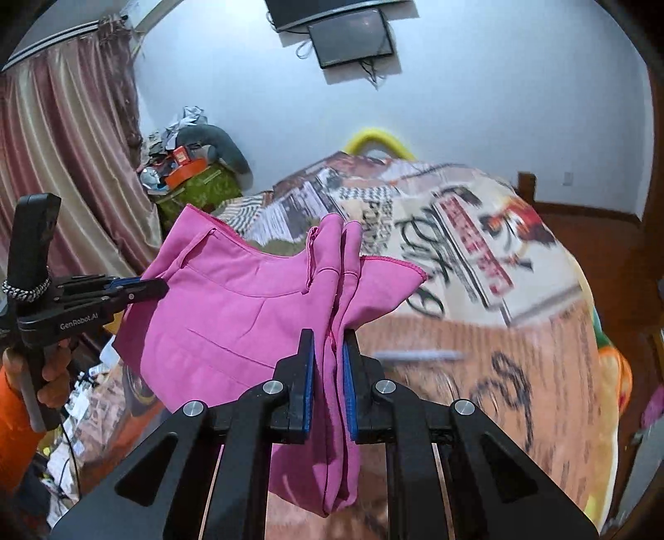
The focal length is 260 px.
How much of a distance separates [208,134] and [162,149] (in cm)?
48.7

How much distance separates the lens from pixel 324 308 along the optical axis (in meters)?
0.13

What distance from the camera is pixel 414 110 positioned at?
1.09 metres

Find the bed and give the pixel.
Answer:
(518, 332)

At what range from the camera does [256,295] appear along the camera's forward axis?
184 millimetres

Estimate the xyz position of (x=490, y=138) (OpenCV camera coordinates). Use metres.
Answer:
(0.908, -0.756, 1.033)

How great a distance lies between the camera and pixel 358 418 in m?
0.07

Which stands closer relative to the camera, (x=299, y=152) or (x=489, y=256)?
(x=489, y=256)

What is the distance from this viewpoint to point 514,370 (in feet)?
0.73

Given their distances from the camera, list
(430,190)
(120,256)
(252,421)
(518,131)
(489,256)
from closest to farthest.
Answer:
1. (252,421)
2. (489,256)
3. (430,190)
4. (518,131)
5. (120,256)

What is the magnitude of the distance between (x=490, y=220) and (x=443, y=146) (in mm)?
1070

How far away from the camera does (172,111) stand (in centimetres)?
140.3

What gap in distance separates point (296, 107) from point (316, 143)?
0.26 metres

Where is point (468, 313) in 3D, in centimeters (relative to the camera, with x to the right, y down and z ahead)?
(19.2, 5.0, 30.3)

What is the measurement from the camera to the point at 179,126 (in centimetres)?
130.6

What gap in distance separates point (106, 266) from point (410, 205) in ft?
5.60

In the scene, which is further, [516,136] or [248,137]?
[248,137]

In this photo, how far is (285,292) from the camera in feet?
0.58
